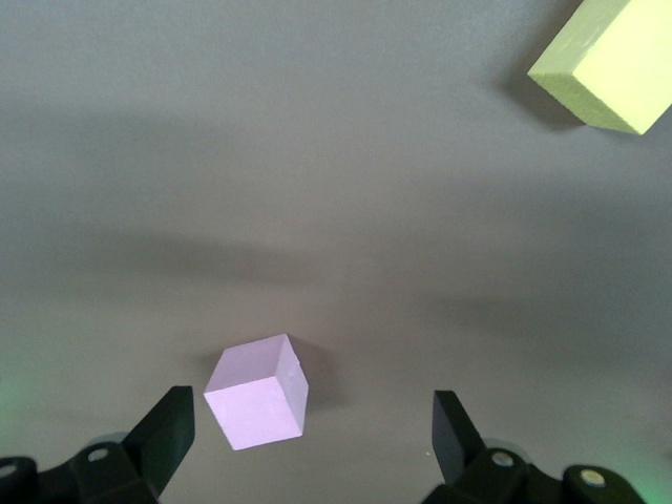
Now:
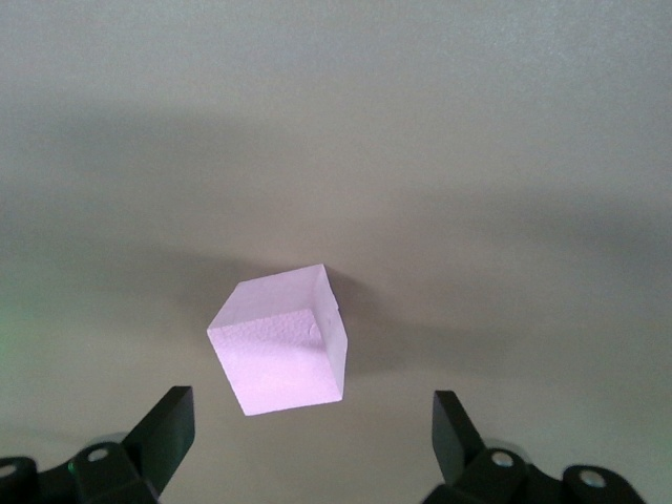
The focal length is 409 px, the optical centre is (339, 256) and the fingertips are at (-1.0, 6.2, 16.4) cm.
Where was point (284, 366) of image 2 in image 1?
[259, 415]
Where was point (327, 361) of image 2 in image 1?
[289, 410]
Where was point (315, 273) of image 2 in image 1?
[280, 341]
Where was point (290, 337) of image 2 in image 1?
[262, 396]
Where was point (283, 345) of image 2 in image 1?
[258, 401]
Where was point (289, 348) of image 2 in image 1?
[262, 402]
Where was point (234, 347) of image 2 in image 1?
[224, 404]
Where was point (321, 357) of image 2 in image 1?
[285, 407]
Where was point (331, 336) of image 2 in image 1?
[293, 389]
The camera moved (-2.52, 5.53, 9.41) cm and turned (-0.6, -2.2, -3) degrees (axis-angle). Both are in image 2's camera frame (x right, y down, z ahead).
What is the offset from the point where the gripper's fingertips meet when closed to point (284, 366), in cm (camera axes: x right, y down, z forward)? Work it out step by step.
In image 1: (259, 415)
Lens distortion: small
With the camera's turn undone = (259, 415) rotated by (0.6, 2.2, 3) degrees = (267, 405)
Parallax in y = 405 - 366 = 39 px
Pixels from centre = 405 - 256 = 149 px
Depth = (focal length * move down - pixels from centre * move ahead) / parallax = (409 * 5.53 - 149 * 9.41) / 39 = (2261.77 - 1402.09) / 39 = 859.68 / 39 = 22.0 cm
Right of the camera = (x - centre x) * depth / focal length = (284 - 339) * 22.0 / 409 = -3.0 cm
Down from the camera = (y - centre y) * depth / focal length = (366 - 256) * 22.0 / 409 = 5.9 cm
From the fingertips = (right, down, depth) - fingertips = (-3.0, 5.9, 22.0) - (-1.0, 6.2, 16.4) = (-2.0, -0.3, 5.6) cm
Between the fingers? no
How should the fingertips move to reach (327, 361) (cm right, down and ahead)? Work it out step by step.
In image 1: (289, 410)
Lens distortion: small
With the camera's turn undone = (289, 410) rotated by (0.6, 2.2, 3) degrees = (297, 402)
Parallax in y = 402 - 361 = 41 px
Pixels from centre = 402 - 256 = 146 px
Depth = (focal length * move down - pixels from centre * move ahead) / parallax = (409 * 5.53 - 146 * 9.41) / 41 = (2261.77 - 1373.86) / 41 = 887.91 / 41 = 21.7 cm
Right of the camera = (x - centre x) * depth / focal length = (327 - 339) * 21.7 / 409 = -0.6 cm
Down from the camera = (y - centre y) * depth / focal length = (361 - 256) * 21.7 / 409 = 5.6 cm
From the fingertips = (right, down, depth) - fingertips = (-0.6, 5.6, 21.7) - (-1.0, 6.2, 16.4) = (0.4, -0.6, 5.3) cm
Between the fingers? no
